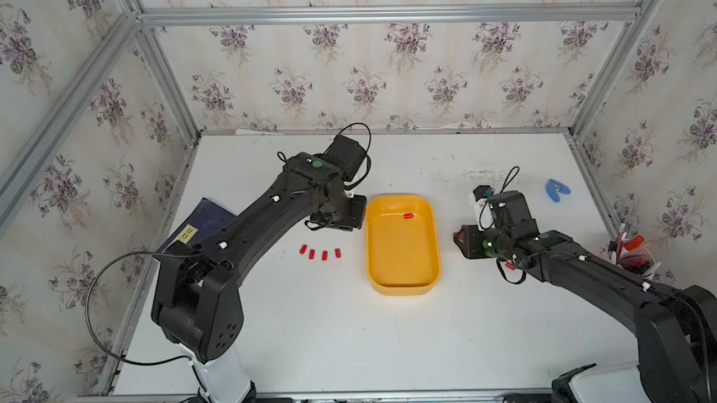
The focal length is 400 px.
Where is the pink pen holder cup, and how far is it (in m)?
(635, 255), 0.861 m
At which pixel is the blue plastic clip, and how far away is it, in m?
(552, 186), 1.084 m
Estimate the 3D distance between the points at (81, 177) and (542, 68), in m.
1.132
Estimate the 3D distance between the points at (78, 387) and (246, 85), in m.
0.779
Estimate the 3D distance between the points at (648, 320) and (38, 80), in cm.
97.5
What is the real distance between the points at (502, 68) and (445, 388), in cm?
81.0
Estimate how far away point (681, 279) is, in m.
0.897
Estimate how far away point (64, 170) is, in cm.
76.3
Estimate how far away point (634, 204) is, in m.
1.044
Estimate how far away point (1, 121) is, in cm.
63.0
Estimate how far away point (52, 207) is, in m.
0.734
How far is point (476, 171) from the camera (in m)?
1.136
